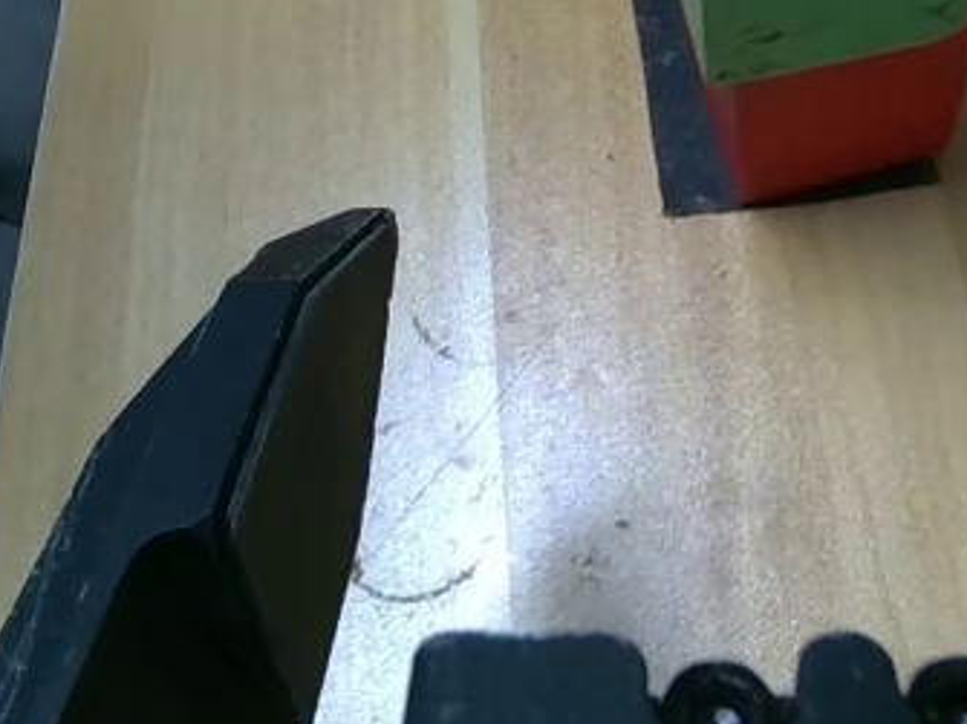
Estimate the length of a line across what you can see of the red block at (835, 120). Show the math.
True span: about 4.1 cm
Opposite edges: (722, 147), (966, 89)
Apparent span = sqrt((966 - 722)^2 + (147 - 89)^2) = 251 px
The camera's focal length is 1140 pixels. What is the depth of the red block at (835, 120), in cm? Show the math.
Distance from the camera = focal length * true span / apparent span = 1140 * 4.1 / 251 = 18.6 cm
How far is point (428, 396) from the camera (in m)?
0.195
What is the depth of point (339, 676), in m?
0.174
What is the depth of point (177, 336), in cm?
20.7
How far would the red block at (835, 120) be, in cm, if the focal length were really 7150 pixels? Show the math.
Distance from the camera = focal length * true span / apparent span = 7150 * 4.1 / 251 = 116.8 cm
